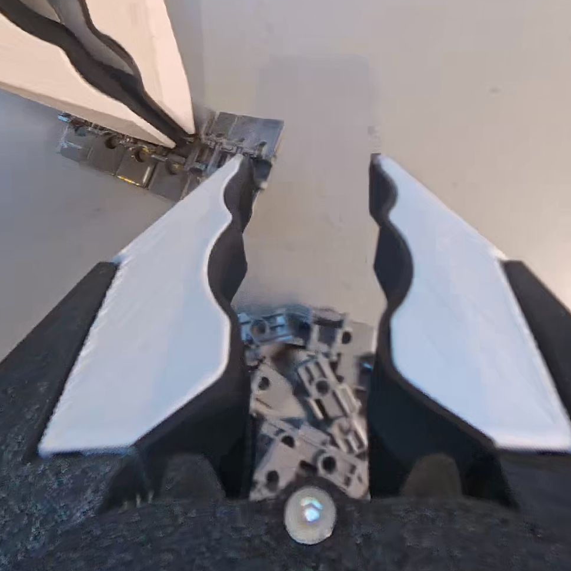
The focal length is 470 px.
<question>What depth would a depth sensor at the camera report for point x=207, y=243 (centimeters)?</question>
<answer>9.9 cm</answer>
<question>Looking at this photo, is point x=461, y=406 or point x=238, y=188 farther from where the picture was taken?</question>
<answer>point x=238, y=188</answer>
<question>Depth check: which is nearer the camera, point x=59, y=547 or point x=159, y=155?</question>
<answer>point x=59, y=547</answer>
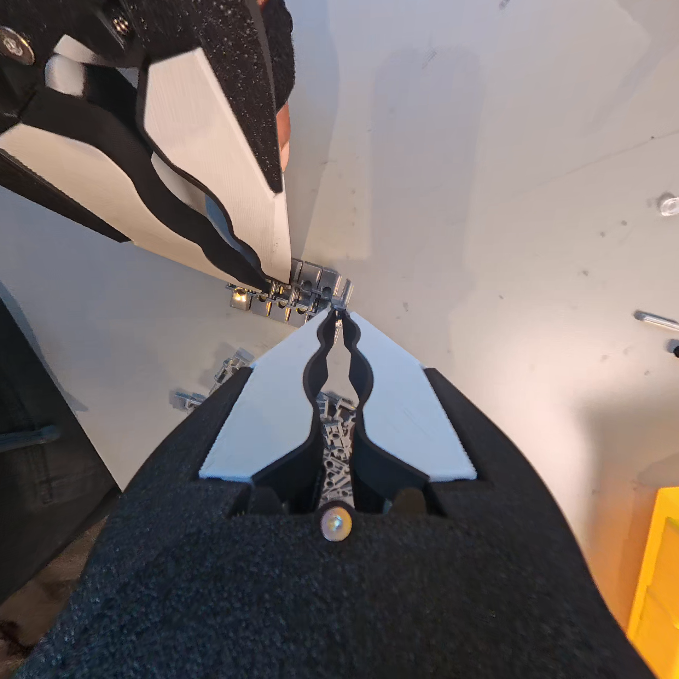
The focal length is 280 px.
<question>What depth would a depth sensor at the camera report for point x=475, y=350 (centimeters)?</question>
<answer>17.3 cm</answer>
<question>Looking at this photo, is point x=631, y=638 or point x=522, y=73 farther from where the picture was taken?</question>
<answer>point x=631, y=638</answer>
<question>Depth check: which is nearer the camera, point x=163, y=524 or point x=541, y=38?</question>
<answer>point x=163, y=524</answer>
